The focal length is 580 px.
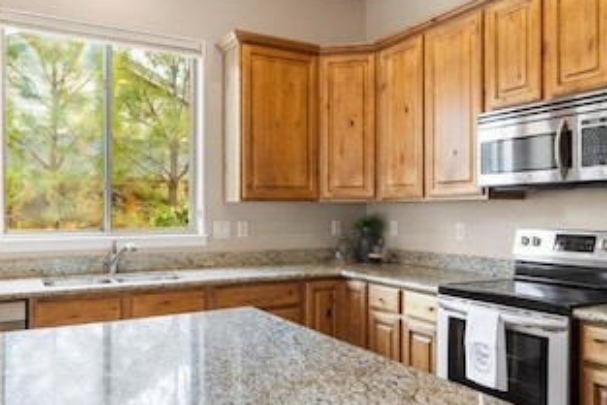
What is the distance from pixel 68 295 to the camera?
3.08 metres

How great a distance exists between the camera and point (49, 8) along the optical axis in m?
3.72

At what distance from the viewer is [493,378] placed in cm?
257

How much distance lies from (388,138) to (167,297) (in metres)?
1.79

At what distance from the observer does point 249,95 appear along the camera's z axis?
158 inches

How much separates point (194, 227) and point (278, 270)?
75cm

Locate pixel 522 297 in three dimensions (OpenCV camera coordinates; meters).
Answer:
(0.97, 0.42, 2.49)

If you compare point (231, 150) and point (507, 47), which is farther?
point (231, 150)

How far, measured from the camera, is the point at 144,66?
4130 mm

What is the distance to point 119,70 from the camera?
4044 mm

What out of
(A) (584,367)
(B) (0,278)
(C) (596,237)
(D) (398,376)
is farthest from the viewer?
(B) (0,278)

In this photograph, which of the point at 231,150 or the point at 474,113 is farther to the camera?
the point at 231,150

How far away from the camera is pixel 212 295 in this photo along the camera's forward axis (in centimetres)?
344

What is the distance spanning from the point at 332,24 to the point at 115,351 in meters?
3.73

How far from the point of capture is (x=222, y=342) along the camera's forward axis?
5.51 ft

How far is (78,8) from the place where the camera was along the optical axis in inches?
150

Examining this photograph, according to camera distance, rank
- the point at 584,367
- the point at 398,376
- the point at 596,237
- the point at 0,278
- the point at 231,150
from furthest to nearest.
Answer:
the point at 231,150
the point at 0,278
the point at 596,237
the point at 584,367
the point at 398,376

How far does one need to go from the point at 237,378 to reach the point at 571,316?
1573 mm

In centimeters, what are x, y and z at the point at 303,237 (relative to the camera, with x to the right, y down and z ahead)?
(1, 28, 449)

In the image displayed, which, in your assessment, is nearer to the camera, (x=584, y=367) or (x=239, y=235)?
(x=584, y=367)

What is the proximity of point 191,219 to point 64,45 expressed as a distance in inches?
54.5

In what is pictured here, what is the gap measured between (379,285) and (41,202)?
219 cm

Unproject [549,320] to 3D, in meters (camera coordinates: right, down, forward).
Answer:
(1.03, 0.50, 2.35)
